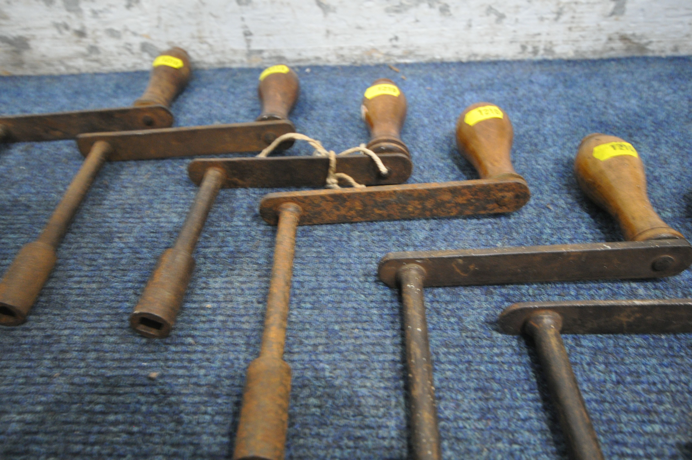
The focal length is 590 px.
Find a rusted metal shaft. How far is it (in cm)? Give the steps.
Pixel: (176, 266)
Endpoints: (145, 335), (219, 169)
Apparent size = sqrt((219 - 145)^2 + (335 - 169)^2) = 182 px
Actual size ≈ 11.6 cm
Depth = focal length * actual size / apparent size = 590 * 11.6 / 182 = 37.6 cm
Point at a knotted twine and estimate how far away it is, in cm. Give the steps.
Pixel: (331, 156)
Endpoints: (271, 143), (387, 174)
Apparent size = sqrt((387 - 271)^2 + (174 - 143)^2) = 120 px
Actual size ≈ 9.0 cm
Depth = focal length * actual size / apparent size = 590 * 9.0 / 120 = 44.2 cm
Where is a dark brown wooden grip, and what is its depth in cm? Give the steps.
Pixel: (618, 185)
Endpoints: (585, 137), (656, 238)
Apparent size = sqrt((656 - 585)^2 + (238 - 137)^2) = 123 px
Actual size ≈ 8.6 cm
Depth = focal length * actual size / apparent size = 590 * 8.6 / 123 = 41.3 cm
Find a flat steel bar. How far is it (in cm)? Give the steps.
Pixel: (400, 200)
Endpoints: (259, 208), (529, 194)
Apparent size = sqrt((529 - 259)^2 + (208 - 194)^2) = 270 px
Actual size ≈ 19.3 cm
Depth = focal length * actual size / apparent size = 590 * 19.3 / 270 = 42.2 cm
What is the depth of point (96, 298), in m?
0.40
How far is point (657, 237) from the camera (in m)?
0.37
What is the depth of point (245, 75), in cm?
61.7
